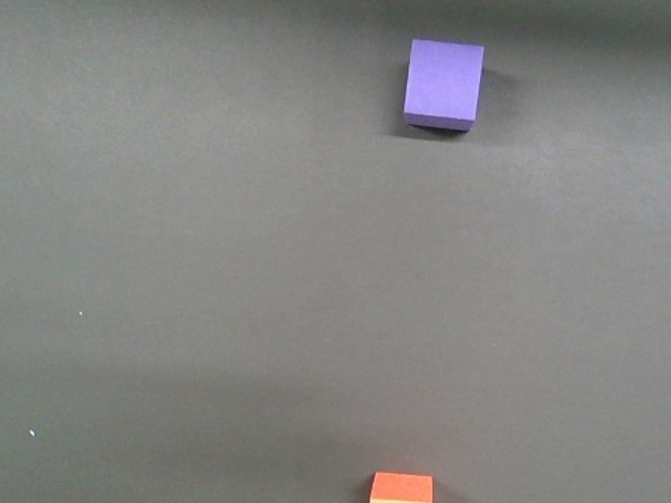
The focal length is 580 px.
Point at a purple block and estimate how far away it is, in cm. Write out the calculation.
Position in the image: (445, 70)
Edges: (407, 80), (479, 89)
Size in pixels = √((479 - 407)² + (89 - 80)²) = 73 px
True size ≈ 6.2 cm
Depth = focal length × true size / size in pixels = 580 × 6.2 / 73 = 49.3 cm
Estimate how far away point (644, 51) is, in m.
0.527
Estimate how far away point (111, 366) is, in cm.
61.2
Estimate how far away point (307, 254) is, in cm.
57.8
